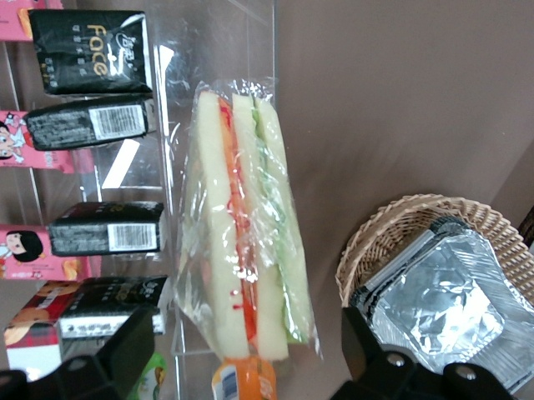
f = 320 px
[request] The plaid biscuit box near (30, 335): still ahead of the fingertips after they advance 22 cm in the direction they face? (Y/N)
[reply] N
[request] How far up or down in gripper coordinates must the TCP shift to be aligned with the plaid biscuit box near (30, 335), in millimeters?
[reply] Move 74 mm down.
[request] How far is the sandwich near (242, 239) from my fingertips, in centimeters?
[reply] 3.7 cm, roughly.
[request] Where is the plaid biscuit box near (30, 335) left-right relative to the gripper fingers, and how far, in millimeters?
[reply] Probably 192 mm to the left.
